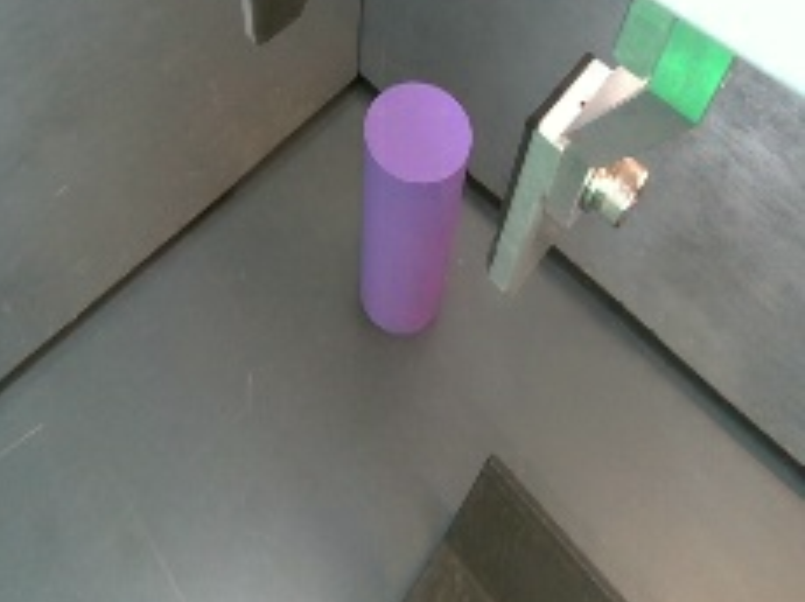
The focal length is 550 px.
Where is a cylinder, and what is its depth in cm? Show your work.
Pixel: (418, 138)
Opposite edges: (366, 206), (461, 209)
Size in pixels = sqrt((461 - 366)^2 + (209 - 206)^2) = 95 px
True size: about 4.5 cm
Depth = focal length * true size / size in pixels = 550 * 4.5 / 95 = 26.1 cm
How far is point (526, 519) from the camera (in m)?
0.24
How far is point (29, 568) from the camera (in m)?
0.26
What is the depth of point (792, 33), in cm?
6.1
